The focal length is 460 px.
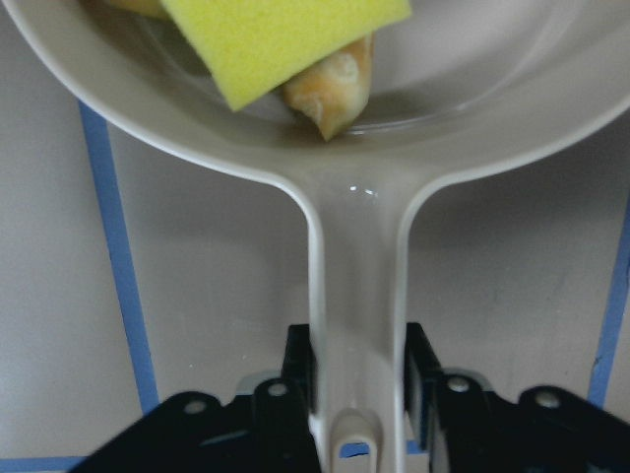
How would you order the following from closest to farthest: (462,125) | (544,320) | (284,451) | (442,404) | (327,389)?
(284,451) < (442,404) < (327,389) < (462,125) < (544,320)

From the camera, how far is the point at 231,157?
5.43 inches

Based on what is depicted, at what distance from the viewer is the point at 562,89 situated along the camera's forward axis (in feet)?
0.522

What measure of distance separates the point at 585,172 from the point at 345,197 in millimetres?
126

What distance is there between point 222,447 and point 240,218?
4.76 inches

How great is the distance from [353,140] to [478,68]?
6.0 centimetres

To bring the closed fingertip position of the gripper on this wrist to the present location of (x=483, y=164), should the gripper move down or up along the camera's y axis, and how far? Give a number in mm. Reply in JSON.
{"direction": "up", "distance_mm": 59}

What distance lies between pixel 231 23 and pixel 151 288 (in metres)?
0.134

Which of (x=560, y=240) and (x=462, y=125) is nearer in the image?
(x=462, y=125)

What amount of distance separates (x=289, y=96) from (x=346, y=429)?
0.112 metres

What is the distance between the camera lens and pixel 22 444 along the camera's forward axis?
0.247 meters

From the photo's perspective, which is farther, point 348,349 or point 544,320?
point 544,320

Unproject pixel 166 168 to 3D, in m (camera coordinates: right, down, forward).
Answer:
(-0.067, -0.029, 0.199)

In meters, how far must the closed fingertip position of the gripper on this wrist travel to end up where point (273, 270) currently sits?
0.071

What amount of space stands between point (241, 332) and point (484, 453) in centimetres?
16.4

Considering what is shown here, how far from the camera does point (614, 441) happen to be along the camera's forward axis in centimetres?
8.9

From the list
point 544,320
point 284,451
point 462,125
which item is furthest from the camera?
point 544,320

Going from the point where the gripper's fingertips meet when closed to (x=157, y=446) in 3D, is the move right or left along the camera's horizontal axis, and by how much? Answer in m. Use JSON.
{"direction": "left", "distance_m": 0.044}

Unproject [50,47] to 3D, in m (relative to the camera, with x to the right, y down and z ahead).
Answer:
(-0.073, -0.050, 0.123)

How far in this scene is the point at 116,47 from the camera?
0.502 ft

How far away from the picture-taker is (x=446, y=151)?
6.00 inches

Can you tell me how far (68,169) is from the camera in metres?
0.198

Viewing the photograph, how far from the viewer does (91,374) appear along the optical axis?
0.233 m

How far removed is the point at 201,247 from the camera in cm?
21.2

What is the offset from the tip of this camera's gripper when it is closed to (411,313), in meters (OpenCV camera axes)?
(0.032, 0.000, 0.068)

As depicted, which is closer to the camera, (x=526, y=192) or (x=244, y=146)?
(x=244, y=146)

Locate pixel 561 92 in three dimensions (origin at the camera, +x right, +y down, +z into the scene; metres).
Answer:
(0.082, -0.049, 0.158)
